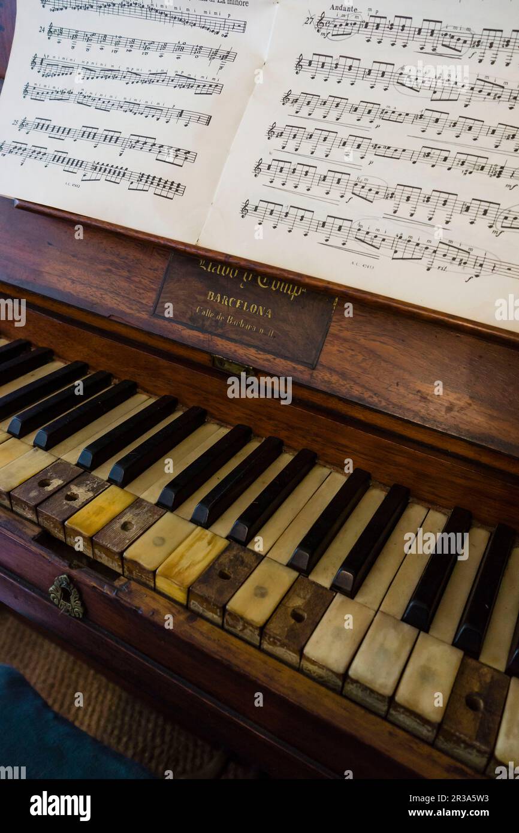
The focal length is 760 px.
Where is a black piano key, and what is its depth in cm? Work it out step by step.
Location: (437, 573)
Opposite edges: (414, 626), (464, 509)
Size in pixels = sqrt((464 - 414)**2 + (626 - 509)**2) = 127 px
Actual size ~ 6.4 cm
Distance from the camera = focal length * actual size / size in pixels = 760 * 6.4 / 127 = 38.3 cm
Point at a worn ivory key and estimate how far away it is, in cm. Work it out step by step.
Location: (458, 588)
Opposite edges: (439, 638), (482, 529)
Size in pixels = sqrt((482 - 439)**2 + (638 - 529)**2) = 117 px
Actual size ~ 6.0 cm
Distance from the camera = focal length * actual size / size in pixels = 760 * 6.0 / 117 = 39.0 cm
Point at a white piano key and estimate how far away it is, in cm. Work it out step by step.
Location: (410, 570)
Opposite edges: (389, 614), (439, 512)
Size in pixels = sqrt((439 - 389)**2 + (614 - 512)**2) = 114 px
Actual size ~ 5.9 cm
Distance from the camera = focal length * actual size / size in pixels = 760 * 5.9 / 114 = 39.3 cm
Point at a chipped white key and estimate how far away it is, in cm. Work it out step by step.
Location: (426, 687)
Opposite edges: (412, 732), (440, 640)
Size in pixels = sqrt((440 - 412)**2 + (732 - 640)**2) = 96 px
Actual size ~ 4.4 cm
Distance from the camera = focal length * actual size / size in pixels = 760 * 4.4 / 96 = 34.8 cm
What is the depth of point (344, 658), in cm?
36.0
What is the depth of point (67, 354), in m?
0.559
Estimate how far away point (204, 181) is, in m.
0.461
